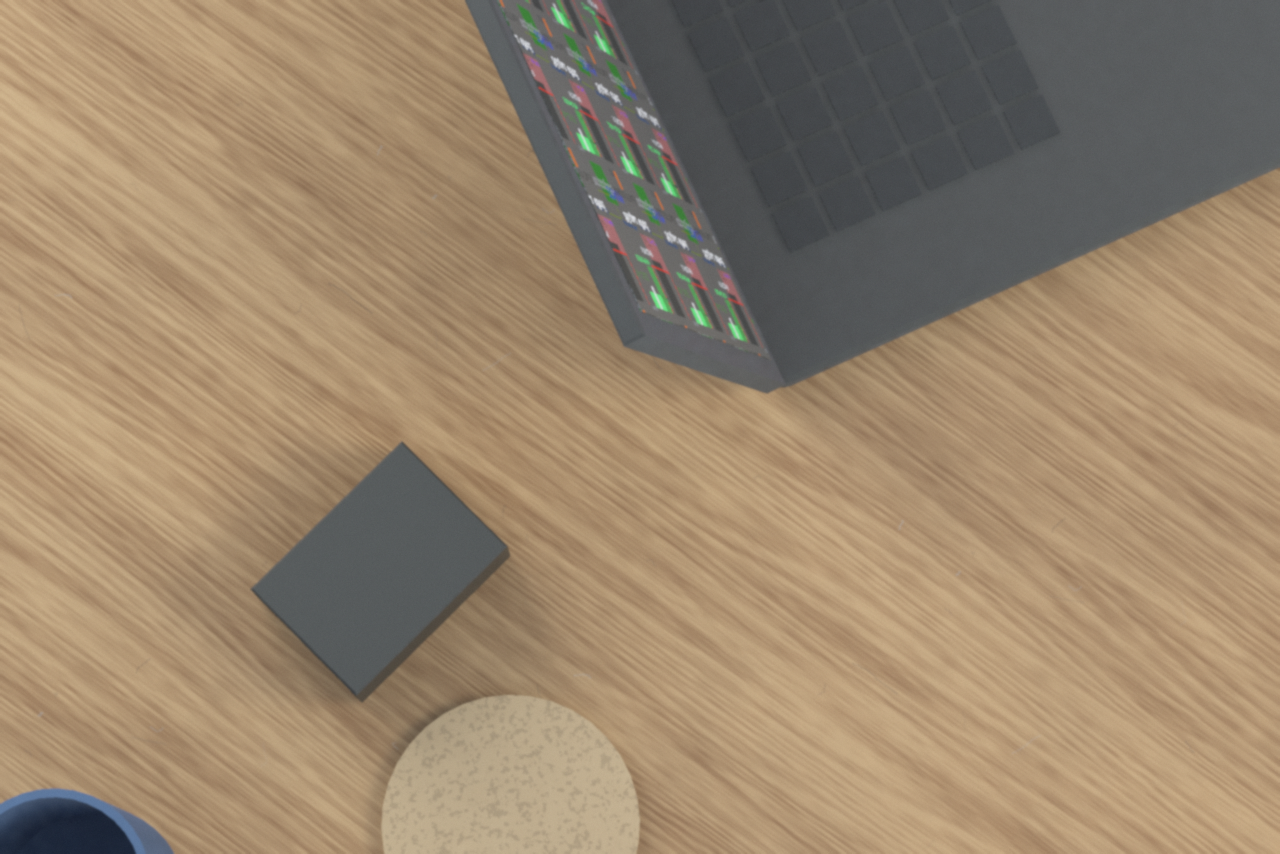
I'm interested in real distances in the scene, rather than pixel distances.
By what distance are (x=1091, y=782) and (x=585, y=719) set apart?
7.34 inches

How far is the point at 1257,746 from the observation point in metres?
1.325

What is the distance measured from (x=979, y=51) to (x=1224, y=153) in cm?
9.9

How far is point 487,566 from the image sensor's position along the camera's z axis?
4.303 ft

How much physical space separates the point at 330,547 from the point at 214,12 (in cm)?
21.7

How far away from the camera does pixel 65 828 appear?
131.9 cm

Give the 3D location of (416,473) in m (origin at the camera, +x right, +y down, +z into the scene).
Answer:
(-0.081, 0.017, 1.316)

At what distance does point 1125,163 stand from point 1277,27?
7.8 centimetres

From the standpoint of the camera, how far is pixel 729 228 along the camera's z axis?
134.8 centimetres

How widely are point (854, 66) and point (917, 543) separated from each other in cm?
18.1

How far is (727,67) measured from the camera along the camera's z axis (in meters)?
1.358

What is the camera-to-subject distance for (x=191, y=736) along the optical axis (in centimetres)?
132.9

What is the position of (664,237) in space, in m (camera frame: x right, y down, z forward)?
(0.008, -0.065, 1.239)

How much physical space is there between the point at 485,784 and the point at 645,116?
25.1 cm

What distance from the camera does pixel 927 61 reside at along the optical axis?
1.357 m

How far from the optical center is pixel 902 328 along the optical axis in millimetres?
1341

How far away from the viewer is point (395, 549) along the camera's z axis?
1311 millimetres

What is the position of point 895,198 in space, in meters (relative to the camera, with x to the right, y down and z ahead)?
(0.095, -0.085, 1.348)
